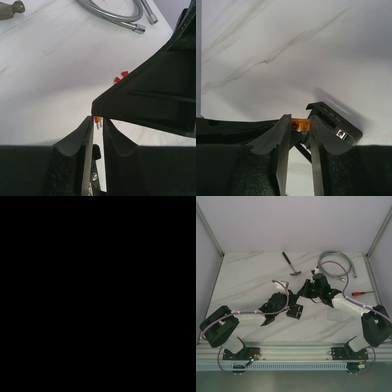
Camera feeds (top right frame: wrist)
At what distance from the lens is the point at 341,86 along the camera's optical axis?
0.24m

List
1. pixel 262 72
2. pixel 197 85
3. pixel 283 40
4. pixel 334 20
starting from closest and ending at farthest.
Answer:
pixel 334 20 → pixel 283 40 → pixel 262 72 → pixel 197 85

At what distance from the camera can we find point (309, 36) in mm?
276

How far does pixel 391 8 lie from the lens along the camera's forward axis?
0.19 metres

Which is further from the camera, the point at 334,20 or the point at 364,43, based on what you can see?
the point at 334,20

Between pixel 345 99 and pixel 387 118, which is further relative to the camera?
pixel 345 99

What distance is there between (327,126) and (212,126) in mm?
152

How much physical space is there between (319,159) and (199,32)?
71.8 cm

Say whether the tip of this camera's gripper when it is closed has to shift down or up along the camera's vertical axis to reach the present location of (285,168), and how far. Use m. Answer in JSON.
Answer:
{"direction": "down", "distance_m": 0.020}

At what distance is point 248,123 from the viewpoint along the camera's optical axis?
0.503ft

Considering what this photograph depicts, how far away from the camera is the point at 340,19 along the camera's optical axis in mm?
234

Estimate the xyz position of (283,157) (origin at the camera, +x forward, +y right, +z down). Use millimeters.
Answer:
(81, -5, 30)

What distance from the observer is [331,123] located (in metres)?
0.23

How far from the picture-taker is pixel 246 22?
0.40 metres

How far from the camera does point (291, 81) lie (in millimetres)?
315

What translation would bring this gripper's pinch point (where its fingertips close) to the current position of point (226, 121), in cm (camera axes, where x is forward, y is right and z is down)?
(0.5, -6.6, 0.4)

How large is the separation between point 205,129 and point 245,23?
0.34m

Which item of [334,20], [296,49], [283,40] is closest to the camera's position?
[334,20]

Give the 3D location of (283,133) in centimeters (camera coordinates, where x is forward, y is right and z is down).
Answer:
(9.7, -0.6, 2.1)

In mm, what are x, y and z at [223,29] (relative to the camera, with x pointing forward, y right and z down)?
(481, -206, -201)

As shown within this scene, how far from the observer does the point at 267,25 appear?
34.7 centimetres

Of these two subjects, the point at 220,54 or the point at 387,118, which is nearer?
the point at 387,118

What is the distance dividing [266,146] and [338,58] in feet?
0.67

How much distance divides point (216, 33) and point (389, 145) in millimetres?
551

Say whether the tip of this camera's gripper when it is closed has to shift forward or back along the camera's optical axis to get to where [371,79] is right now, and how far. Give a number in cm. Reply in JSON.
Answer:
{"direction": "forward", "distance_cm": 6.4}

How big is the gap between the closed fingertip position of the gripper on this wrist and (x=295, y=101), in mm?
165
